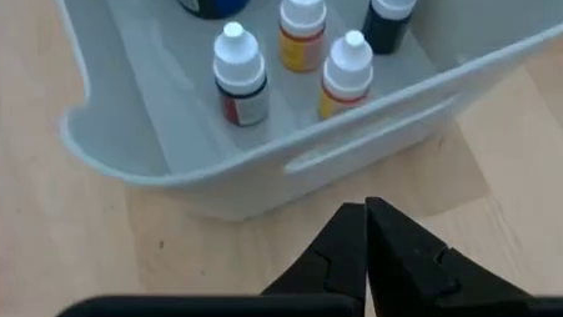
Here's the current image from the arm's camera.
the surface at 497,127 / the surface at 49,272 distance:
18cm
range the surface at 421,212 to the surface at 6,166:
16cm
depth of the surface at 360,155:
14cm
closer to camera (the surface at 497,127 vs the surface at 360,212):
The surface at 360,212
the surface at 6,166 depth from viewpoint:
17cm
